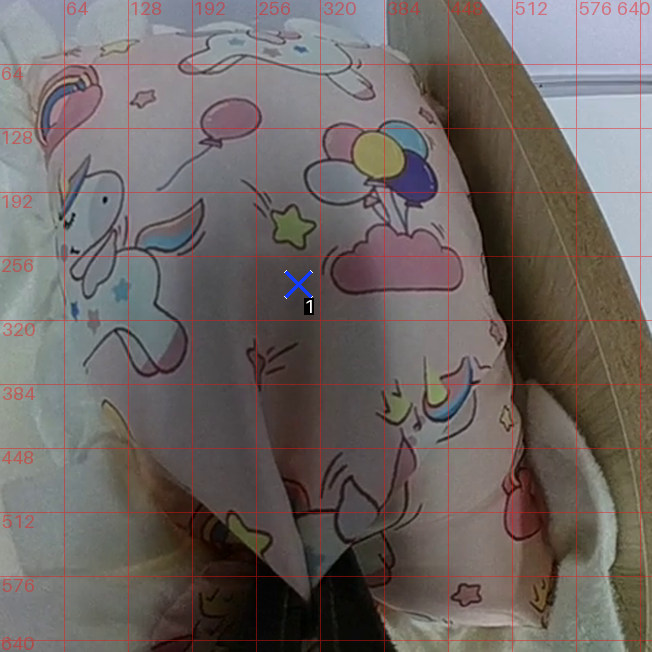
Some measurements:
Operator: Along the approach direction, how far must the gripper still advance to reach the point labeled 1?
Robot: About 0.025 metres
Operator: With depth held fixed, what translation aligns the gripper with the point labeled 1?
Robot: 0.003 metres to the left, 0.049 metres up
